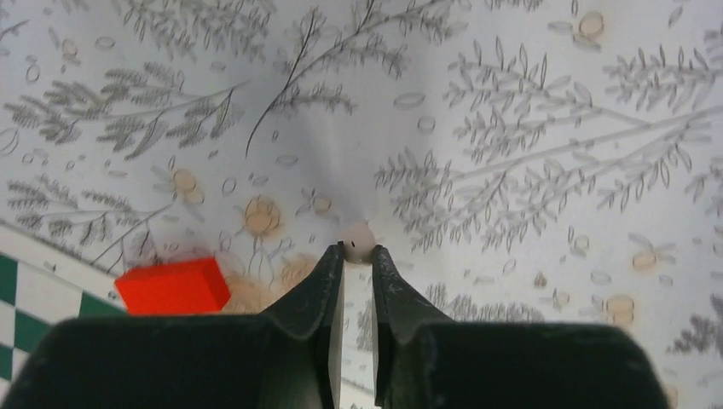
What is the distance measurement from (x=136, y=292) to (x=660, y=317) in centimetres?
24.3

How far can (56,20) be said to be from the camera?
14.4cm

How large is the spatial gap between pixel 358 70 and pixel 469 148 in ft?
0.17

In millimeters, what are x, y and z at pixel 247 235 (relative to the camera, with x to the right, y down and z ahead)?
(-54, 13, 172)

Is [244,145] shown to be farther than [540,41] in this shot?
Yes

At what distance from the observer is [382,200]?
15.6cm

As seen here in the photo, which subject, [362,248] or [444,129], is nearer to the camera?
[444,129]

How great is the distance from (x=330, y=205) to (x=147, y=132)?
0.09 metres

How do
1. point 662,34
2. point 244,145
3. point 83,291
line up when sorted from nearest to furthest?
1. point 662,34
2. point 244,145
3. point 83,291

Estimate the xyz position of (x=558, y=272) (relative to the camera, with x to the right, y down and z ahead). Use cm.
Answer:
(8.5, 2.8, 15.8)

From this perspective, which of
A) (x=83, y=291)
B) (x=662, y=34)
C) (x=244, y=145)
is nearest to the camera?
(x=662, y=34)

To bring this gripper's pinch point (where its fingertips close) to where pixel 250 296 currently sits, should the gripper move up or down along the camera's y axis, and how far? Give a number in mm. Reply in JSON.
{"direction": "down", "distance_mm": 26}

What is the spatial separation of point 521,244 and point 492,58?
0.252 feet

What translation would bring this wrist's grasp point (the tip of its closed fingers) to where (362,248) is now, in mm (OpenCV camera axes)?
(2, -1, 15)

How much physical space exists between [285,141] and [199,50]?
0.154 ft

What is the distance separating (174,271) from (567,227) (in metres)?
0.18

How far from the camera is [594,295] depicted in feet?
0.53

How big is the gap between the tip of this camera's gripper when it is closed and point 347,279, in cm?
3.0

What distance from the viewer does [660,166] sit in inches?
5.32

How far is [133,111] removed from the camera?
0.15 meters

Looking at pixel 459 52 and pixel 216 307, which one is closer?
pixel 459 52

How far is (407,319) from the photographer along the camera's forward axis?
0.08m

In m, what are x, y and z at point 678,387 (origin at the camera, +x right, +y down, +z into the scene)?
(0.151, 0.086, 0.174)

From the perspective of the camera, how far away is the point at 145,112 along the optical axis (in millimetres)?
154

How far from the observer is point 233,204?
16.7 centimetres

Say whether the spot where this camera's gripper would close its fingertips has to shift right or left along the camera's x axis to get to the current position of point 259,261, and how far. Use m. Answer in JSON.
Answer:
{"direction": "left", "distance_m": 0.048}

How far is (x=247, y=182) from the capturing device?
0.16 metres
